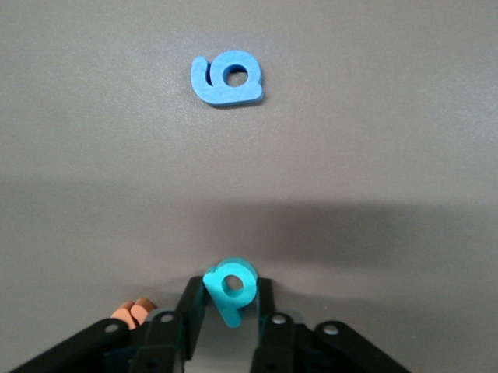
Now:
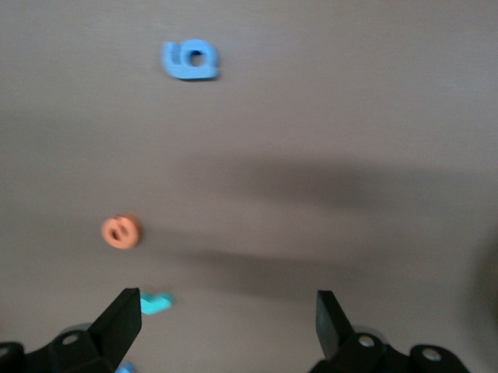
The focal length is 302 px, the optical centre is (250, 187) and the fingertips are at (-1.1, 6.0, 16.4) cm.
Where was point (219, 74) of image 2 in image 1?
[263, 94]
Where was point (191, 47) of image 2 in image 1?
[228, 61]
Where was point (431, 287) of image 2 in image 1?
out of view
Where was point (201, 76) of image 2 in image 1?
[243, 98]
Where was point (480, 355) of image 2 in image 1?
out of view
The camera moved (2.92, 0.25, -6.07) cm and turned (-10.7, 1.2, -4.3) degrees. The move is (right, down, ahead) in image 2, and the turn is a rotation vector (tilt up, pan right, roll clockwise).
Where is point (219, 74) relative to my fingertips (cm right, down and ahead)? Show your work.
In image 1: (263, 94)
Lens distortion: small
Without the rotation = (263, 94) rotated by (10.7, -1.2, 4.3) degrees = (267, 29)
Disparity in x = 267 − 219 = 48 px
Pixels from centre = 267 − 250 = 17 px
Depth = (focal length × move right − pixels from centre × move ahead) / disparity = (302 × 2.92 − 17 × (-6.07)) / 48 = (881.84 − (-103.19)) / 48 = 985.03 / 48 = 20.5 cm
Right of the camera = (x − centre x) × depth / focal length = (219 − 250) × 20.5 / 302 = -2.1 cm
Down from the camera = (y − centre y) × depth / focal length = (74 − 187) × 20.5 / 302 = -7.7 cm
From the fingertips = (right, down, depth) − fingertips = (-2.1, -7.7, 20.5) − (-1.1, 6.0, 16.4) = (-1.0, -13.7, 4.1) cm
Would closing now pinch that exact spot? no
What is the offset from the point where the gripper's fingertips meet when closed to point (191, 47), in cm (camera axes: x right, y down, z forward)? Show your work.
In image 1: (228, 61)
Lens distortion: small
Without the rotation = (228, 61) rotated by (10.7, -1.2, 4.3) degrees = (232, -14)
Disparity in y = -14 − 47 = -61 px
Pixels from centre = -14 − 187 = -201 px
Depth = (focal length × move down − pixels from centre × move ahead) / disparity = (302 × 0.25 − (-201) × (-6.07)) / (-61) = (75.5 − 1220.07) / (-61) = -1144.57 / (-61) = 18.8 cm
Right of the camera = (x − centre x) × depth / focal length = (191 − 250) × 18.8 / 302 = -3.7 cm
Down from the camera = (y − centre y) × depth / focal length = (47 − 187) × 18.8 / 302 = -8.7 cm
From the fingertips = (right, down, depth) − fingertips = (-3.7, -8.7, 18.8) − (-1.1, 6.0, 16.4) = (-2.6, -14.7, 2.4) cm
Would closing now pinch that exact spot? no
